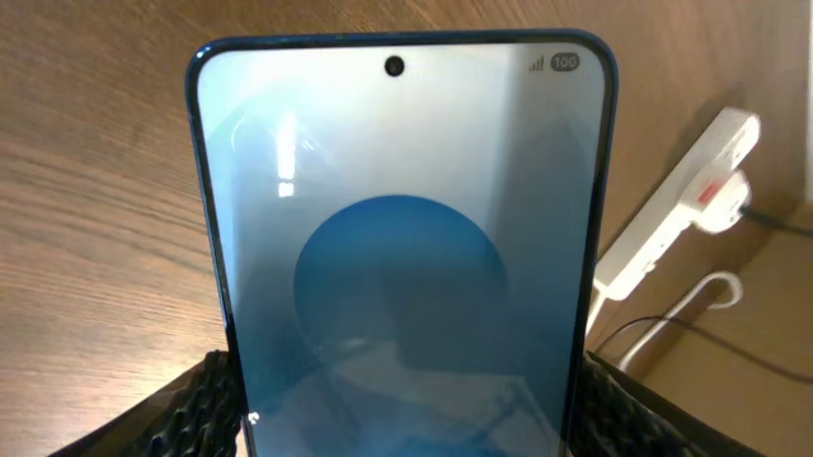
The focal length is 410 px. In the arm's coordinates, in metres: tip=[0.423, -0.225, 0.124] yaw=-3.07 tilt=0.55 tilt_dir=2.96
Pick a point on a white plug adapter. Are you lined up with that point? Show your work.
White plug adapter: pixel (673, 208)
Where the gripper would land: (403, 374)
Error right in the image ≈ 0.350 m
Error up in the image ≈ -0.111 m, ignoring height (the point only appears above the landing spot because of the viewpoint)
Image right, in the arm's axes = (cos(yaw), sin(yaw)) = (cos(-3.07), sin(-3.07)) = (-0.997, -0.072)
Image up, in the arm's axes = (-sin(yaw), cos(yaw)) = (0.072, -0.997)
Move = error right × image right + error up × image up = 0.350 × (-0.997, -0.072) + (-0.111) × (0.072, -0.997) = (-0.357, 0.085) m
New position = tip + move = (0.423, -0.225) + (-0.357, 0.085) = (0.066, -0.140) m
Length of the move = √((-0.357)² + 0.085²) = 0.367 m
Lined up (within 0.02 m)? 0.367 ≥ 0.02, so no
